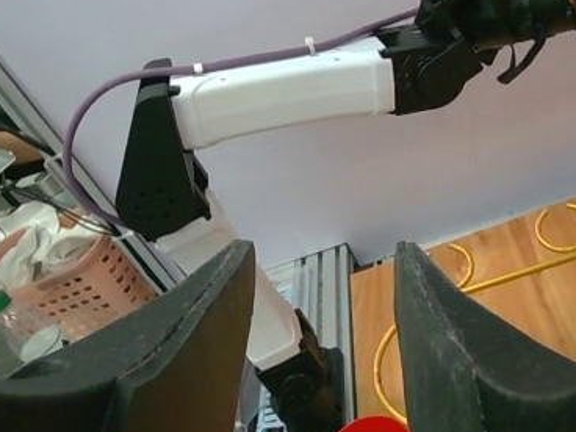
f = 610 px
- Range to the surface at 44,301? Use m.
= 0.99
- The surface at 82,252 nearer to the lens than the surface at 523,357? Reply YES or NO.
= NO
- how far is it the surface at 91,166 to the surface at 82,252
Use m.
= 0.18
